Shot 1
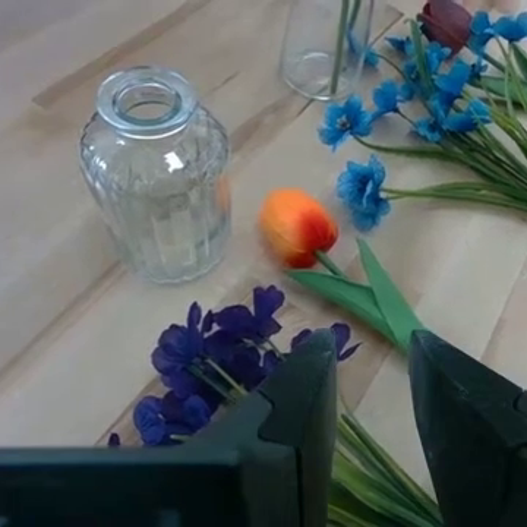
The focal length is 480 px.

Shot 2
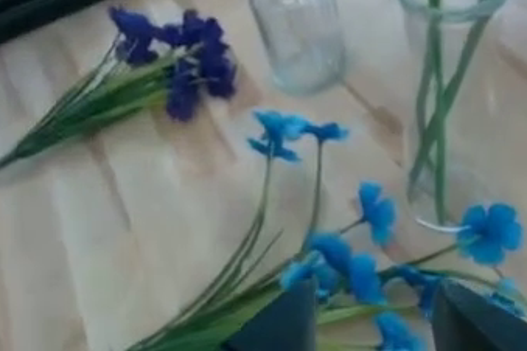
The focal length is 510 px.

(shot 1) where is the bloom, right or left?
right
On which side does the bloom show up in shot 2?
right
